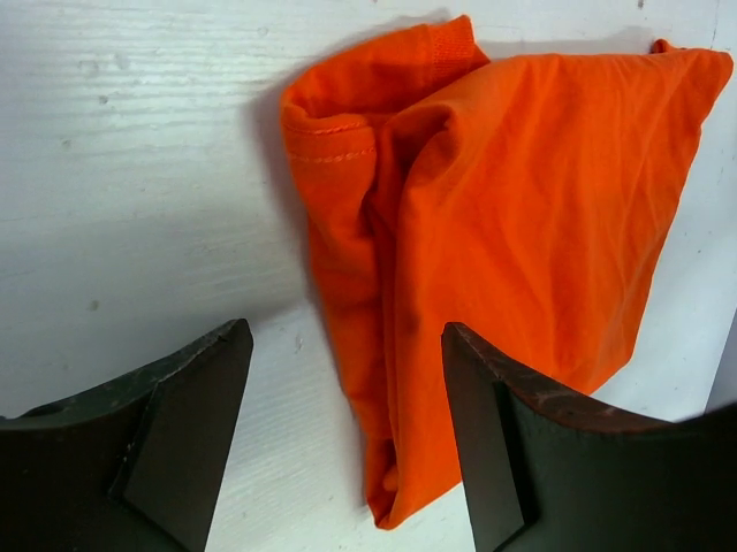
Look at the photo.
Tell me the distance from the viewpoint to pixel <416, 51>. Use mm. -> From the lens, pixel <416, 51> is about 149 millimeters away.
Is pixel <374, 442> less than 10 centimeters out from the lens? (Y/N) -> N
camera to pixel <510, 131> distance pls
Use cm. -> From the lens, pixel <510, 131> is about 17 centimeters away.
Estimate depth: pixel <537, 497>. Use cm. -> The z-distance from the camera to pixel <537, 497> is 7 centimeters.
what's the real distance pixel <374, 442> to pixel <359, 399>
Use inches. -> Pixel <359, 399> lies at a distance from pixel <374, 442> of about 1 inch.
